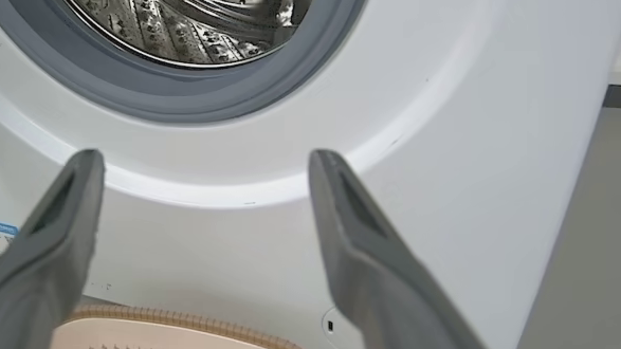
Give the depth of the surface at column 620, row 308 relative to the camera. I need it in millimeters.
Roughly 697 mm from the viewpoint.

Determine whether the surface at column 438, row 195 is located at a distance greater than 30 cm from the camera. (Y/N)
Y

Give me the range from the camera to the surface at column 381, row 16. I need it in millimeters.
Around 354 mm.

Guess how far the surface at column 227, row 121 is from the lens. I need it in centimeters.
I'd say 43.5 cm.

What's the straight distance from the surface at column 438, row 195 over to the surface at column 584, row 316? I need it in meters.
Close to 0.376 m.

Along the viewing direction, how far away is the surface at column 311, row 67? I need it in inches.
Looks like 15.1 in.

